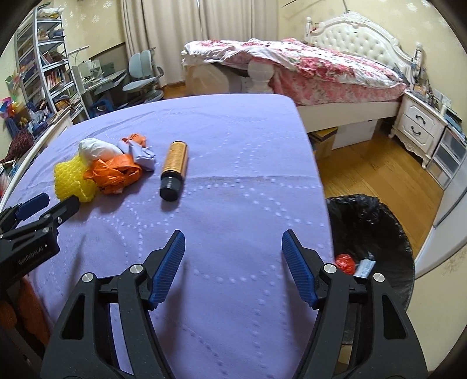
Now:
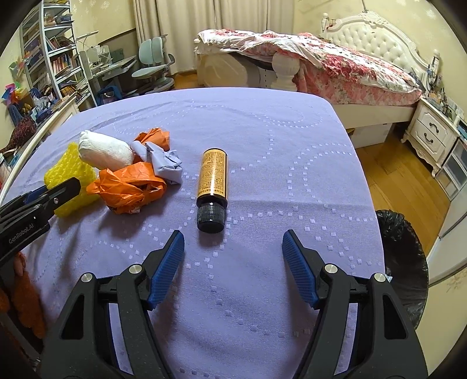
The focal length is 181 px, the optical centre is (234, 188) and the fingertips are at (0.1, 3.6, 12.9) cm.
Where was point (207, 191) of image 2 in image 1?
[168, 168]
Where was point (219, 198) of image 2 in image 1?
[176, 174]
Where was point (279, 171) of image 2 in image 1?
[229, 155]
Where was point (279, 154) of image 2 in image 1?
[233, 143]
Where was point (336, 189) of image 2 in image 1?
[278, 165]
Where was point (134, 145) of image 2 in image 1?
[120, 144]
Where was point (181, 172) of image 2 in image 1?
[154, 161]
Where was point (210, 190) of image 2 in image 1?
[170, 168]
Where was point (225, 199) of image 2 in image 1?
[181, 175]
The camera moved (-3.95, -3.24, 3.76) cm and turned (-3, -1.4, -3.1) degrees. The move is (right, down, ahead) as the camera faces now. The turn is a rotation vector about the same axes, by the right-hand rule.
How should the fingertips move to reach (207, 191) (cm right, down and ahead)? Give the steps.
Match in image 1: (168, 168)
Lens distortion: small
With the camera's turn undone = (168, 168) rotated by (3, 1.4, 3.1) degrees = (174, 155)
Parallax in y = 155 − 191 = -36 px
Pixels from centre = 155 − 188 = -33 px
Depth = (focal length × move down − pixels from centre × move ahead) / parallax = (181 × (-3.24) − (-33) × 3.76) / (-36) = (-586.44 − (-124.08)) / (-36) = -462.36 / (-36) = 12.8 cm
Right of the camera = (x − centre x) × depth / focal length = (207 − 234) × 12.8 / 181 = -1.9 cm
Down from the camera = (y − centre y) × depth / focal length = (191 − 188) × 12.8 / 181 = 0.2 cm
From the fingertips = (right, down, depth) − fingertips = (-1.9, 0.2, 12.8) − (0.1, 3.6, 12.9) = (-2.0, -3.4, -0.1) cm
Between the fingers? no
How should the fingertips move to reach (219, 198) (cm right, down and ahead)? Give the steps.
Match in image 1: (176, 174)
Lens distortion: too large to triangulate
Estimated depth ≈ 12.7 cm
Right of the camera = (x − centre x) × depth / focal length = (219 − 234) × 12.7 / 181 = -1.1 cm
Down from the camera = (y − centre y) × depth / focal length = (198 − 188) × 12.7 / 181 = 0.7 cm
From the fingertips = (right, down, depth) − fingertips = (-1.1, 0.7, 12.7) − (0.1, 3.6, 12.9) = (-1.2, -2.9, -0.2) cm
Between the fingers? no
